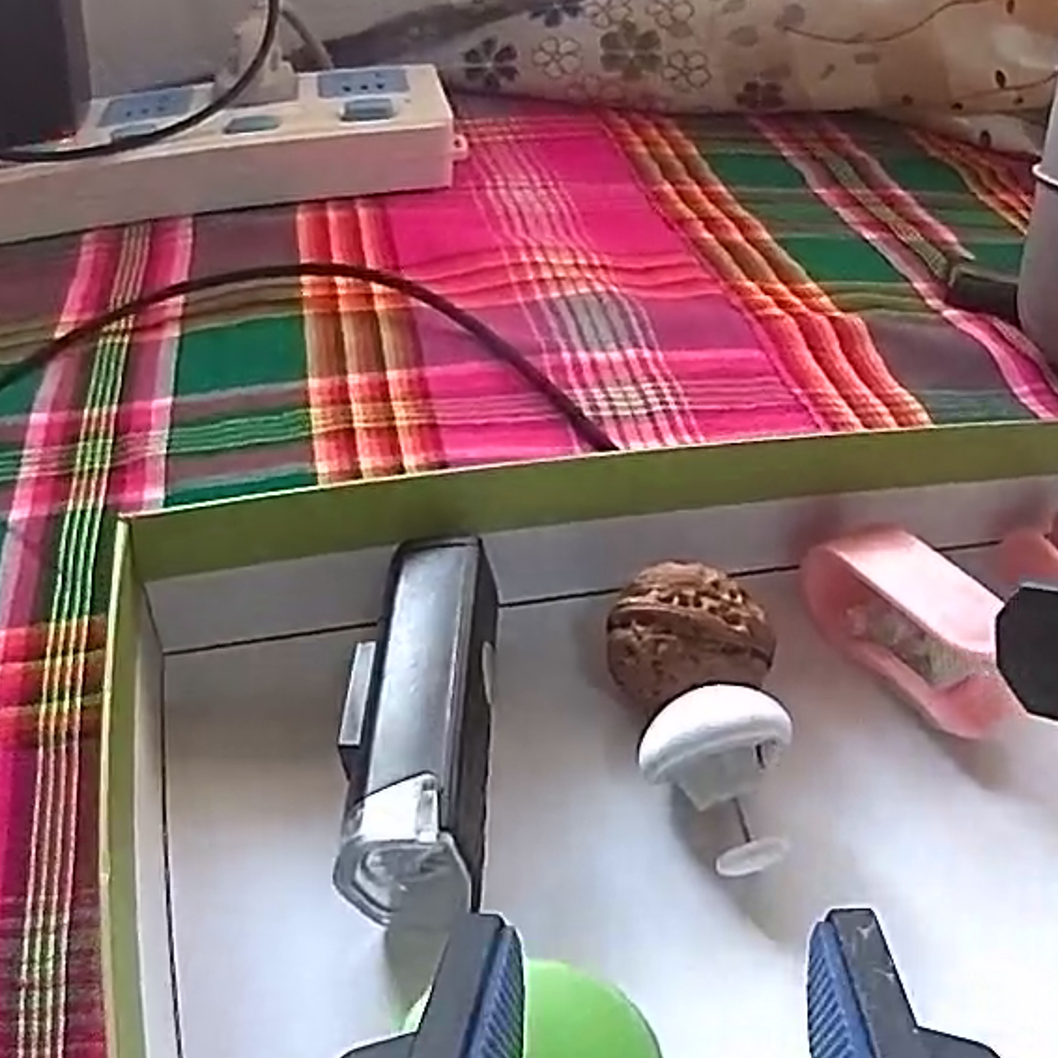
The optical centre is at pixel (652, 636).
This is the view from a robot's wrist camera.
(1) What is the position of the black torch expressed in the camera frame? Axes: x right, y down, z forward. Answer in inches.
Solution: [-1.4, 0.5, 6.7]
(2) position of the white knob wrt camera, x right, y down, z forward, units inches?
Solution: [0.3, 0.6, 7.3]
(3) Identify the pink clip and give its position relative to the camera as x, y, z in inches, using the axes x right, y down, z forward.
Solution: [1.8, -0.2, 8.4]
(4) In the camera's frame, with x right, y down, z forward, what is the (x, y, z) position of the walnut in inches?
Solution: [0.2, -0.1, 7.9]
